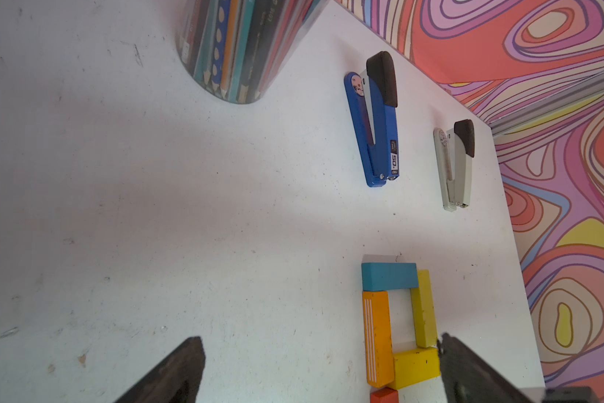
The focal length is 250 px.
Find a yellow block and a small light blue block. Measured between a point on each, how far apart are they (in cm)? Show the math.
Yellow block: at (375, 300), depth ≈ 26.6 cm
Small light blue block: at (382, 276), depth ≈ 27.6 cm
Difference in the image plane ≈ 2.5 cm
Depth difference = 27.6 - 26.6 = 1.0 cm
Straight-line distance = sqrt(difference in the image plane^2 + depth difference^2) = sqrt(2.5^2 + 1.0^2) = 2.7 cm
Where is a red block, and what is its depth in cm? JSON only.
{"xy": [382, 398], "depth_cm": 24.9}
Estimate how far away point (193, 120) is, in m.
0.201
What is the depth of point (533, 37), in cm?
47.6
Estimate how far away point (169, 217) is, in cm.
17.7
